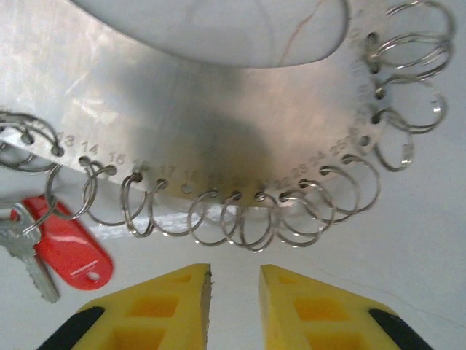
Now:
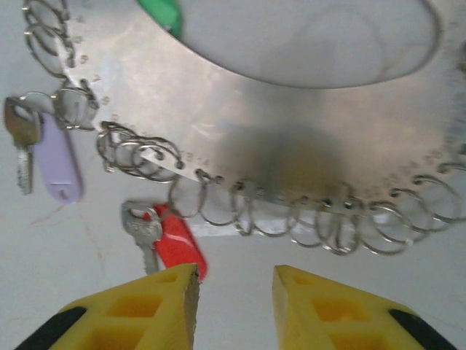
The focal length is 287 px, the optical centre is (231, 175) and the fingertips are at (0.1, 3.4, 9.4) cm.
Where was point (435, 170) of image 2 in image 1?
[339, 161]
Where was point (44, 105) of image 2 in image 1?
out of view
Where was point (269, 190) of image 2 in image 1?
[173, 182]
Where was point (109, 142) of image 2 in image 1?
out of view
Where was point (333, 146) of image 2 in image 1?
[243, 132]
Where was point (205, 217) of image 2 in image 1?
[95, 216]
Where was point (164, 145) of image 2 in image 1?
[33, 124]
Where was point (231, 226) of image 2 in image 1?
[124, 226]
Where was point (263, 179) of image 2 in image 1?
[165, 170]
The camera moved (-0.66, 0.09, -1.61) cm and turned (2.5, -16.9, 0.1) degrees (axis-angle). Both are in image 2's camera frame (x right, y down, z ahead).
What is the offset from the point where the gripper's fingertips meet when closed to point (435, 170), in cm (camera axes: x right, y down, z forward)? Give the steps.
Match in image 1: (339, 161)
Lens distortion: small, but there's too little parallax to triangulate reliably
Depth by eye ≈ 11.3 cm
Right of the camera = (x − centre x) × depth ÷ focal length = (435 − 231) × 11.3 ÷ 287 = 8.0 cm
Down from the camera = (y − centre y) × depth ÷ focal length = (170 − 175) × 11.3 ÷ 287 = -0.2 cm
From the fingertips = (right, down, depth) − fingertips = (8.0, -0.2, 11.3) − (0.1, 3.4, 9.4) = (7.9, -3.6, 1.9) cm
Would the fingertips close on that exact spot? no
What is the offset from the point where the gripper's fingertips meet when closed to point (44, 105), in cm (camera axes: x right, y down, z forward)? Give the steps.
Match in image 1: out of view, so can't triangulate
Depth by eye ≈ 13.8 cm
Right of the camera = (x − centre x) × depth ÷ focal length = (44 − 231) × 13.8 ÷ 287 = -9.0 cm
Down from the camera = (y − centre y) × depth ÷ focal length = (105 − 175) × 13.8 ÷ 287 = -3.4 cm
From the fingertips = (right, down, depth) − fingertips = (-9.0, -3.4, 13.8) − (0.1, 3.4, 9.4) = (-9.1, -6.8, 4.4) cm
Would the fingertips close on that exact spot? no
